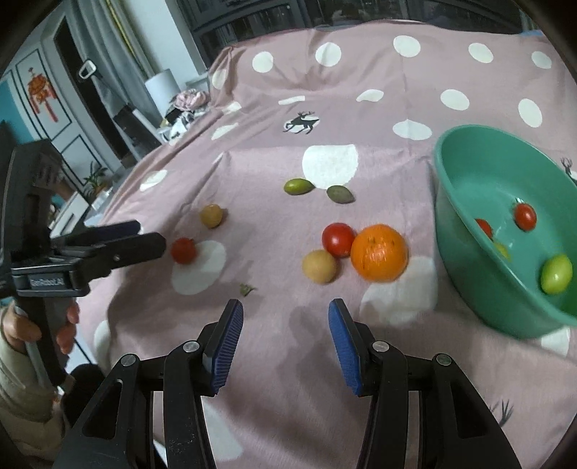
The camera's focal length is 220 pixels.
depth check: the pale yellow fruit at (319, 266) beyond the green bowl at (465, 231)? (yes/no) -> Yes
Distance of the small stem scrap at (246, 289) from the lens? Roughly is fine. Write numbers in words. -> Twenty centimetres
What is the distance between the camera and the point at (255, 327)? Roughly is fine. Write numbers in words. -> Seventeen centimetres
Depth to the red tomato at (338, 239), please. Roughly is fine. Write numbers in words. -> Eighteen centimetres
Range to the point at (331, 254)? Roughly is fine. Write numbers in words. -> Seventeen centimetres
